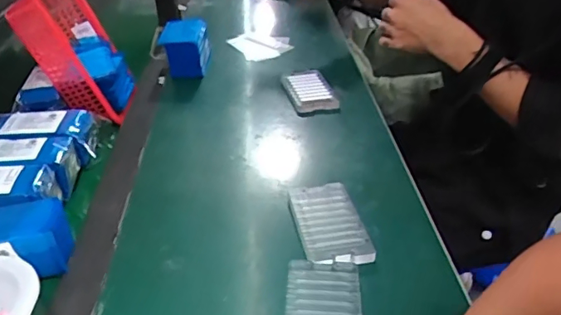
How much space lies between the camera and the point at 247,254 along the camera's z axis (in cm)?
53.3

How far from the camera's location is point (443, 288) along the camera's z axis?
0.49 m

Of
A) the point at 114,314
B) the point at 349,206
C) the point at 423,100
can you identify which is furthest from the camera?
the point at 423,100

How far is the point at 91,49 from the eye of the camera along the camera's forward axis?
2.613 ft

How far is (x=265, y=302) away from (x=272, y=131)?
322 mm

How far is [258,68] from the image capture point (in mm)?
980

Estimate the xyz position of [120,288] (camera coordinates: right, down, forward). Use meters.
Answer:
(-0.153, 0.126, 0.477)

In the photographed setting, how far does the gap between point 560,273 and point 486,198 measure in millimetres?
462

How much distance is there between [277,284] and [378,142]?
30.7 centimetres

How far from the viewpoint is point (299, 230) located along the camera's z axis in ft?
1.79

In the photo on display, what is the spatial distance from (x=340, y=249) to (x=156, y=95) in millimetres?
476

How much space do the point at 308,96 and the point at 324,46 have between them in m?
0.33

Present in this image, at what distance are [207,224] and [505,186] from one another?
50.3cm

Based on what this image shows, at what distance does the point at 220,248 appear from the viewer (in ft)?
1.78

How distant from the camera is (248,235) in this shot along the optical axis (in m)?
0.56

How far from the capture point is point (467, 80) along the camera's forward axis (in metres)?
0.70

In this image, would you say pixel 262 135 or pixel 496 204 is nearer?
pixel 262 135

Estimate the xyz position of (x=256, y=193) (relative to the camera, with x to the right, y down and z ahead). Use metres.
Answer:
(-0.029, 0.044, 0.606)

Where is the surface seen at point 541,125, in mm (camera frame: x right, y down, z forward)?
(377, -46, 718)

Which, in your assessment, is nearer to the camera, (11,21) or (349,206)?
(349,206)

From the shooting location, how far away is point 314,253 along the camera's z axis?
1.658 ft

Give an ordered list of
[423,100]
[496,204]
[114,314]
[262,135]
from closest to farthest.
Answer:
[114,314], [262,135], [496,204], [423,100]

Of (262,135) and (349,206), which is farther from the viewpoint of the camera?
(262,135)
